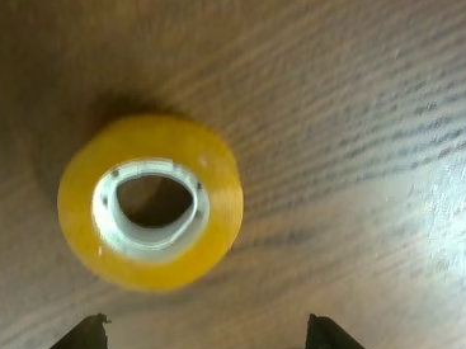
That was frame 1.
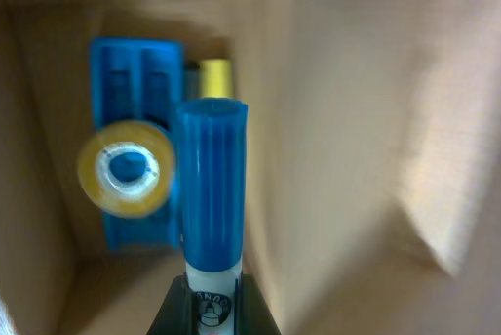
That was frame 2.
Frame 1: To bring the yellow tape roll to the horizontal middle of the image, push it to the right.
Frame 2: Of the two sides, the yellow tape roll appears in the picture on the left.
